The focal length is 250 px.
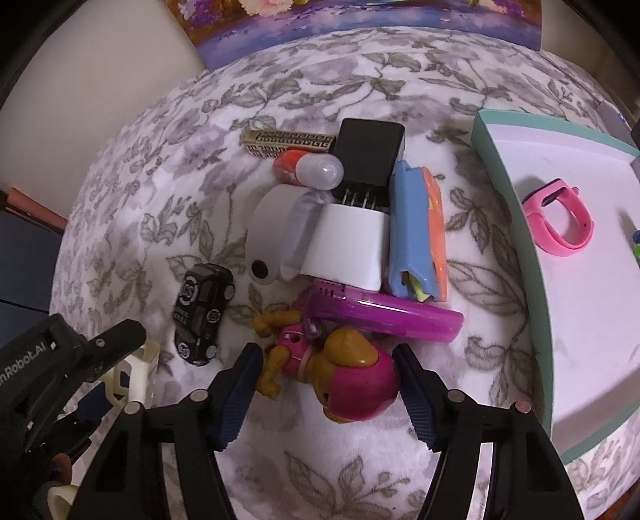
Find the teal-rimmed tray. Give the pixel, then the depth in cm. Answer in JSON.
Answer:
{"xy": [516, 224], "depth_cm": 10.7}

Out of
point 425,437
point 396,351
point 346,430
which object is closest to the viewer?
point 425,437

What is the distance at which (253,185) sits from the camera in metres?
0.181

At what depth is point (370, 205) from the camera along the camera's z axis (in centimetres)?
13.6

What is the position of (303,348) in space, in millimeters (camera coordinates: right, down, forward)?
(-9, 29, 105)

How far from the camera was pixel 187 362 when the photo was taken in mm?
150

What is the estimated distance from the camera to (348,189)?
13.8 centimetres

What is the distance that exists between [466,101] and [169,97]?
1.691 feet

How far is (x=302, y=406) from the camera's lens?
0.135m

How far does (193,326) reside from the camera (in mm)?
141

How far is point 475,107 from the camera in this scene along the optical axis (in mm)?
144

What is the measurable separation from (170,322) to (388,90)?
0.281 m

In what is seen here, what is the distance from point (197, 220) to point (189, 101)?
0.883 ft

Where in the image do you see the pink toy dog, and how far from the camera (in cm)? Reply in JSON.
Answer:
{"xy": [340, 366], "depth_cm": 9.2}

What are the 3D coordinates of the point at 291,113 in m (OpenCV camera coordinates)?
(-0.032, -0.160, 0.192)

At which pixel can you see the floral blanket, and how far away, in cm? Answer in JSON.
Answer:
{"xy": [160, 180], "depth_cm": 21.8}

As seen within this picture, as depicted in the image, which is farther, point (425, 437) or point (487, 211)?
point (487, 211)

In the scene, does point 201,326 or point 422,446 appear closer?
point 422,446

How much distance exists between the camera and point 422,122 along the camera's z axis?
155mm

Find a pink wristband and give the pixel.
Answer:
[560, 220]
